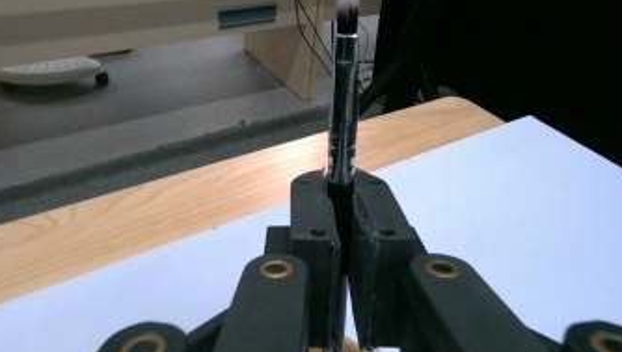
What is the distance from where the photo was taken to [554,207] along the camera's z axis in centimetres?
36.3

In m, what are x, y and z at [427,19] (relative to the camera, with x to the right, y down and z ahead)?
(0.367, -0.494, 1.299)

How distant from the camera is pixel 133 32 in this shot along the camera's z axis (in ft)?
3.978

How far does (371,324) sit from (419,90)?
4.879ft

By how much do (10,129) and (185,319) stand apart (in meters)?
1.538

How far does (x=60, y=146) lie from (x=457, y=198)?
1.399 metres

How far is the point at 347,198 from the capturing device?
0.098m

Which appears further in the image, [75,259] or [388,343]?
[75,259]

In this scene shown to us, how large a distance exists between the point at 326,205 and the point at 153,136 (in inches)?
57.62

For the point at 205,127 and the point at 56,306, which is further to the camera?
the point at 205,127

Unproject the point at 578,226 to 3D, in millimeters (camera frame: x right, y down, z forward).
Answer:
(225, 43, 347)

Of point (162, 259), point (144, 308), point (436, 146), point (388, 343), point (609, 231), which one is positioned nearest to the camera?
point (388, 343)

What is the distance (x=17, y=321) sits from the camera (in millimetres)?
232

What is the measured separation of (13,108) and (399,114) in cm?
159.0

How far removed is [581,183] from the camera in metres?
0.394

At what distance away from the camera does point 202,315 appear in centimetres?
24.8

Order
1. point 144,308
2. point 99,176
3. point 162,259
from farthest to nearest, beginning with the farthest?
1. point 99,176
2. point 162,259
3. point 144,308

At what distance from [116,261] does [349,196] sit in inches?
10.08

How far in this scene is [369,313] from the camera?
0.083m

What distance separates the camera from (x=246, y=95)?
5.626 feet

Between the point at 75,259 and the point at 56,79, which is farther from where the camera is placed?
the point at 56,79

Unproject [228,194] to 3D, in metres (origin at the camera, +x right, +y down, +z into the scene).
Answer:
(-0.075, 0.017, 0.360)

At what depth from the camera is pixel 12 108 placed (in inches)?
58.37
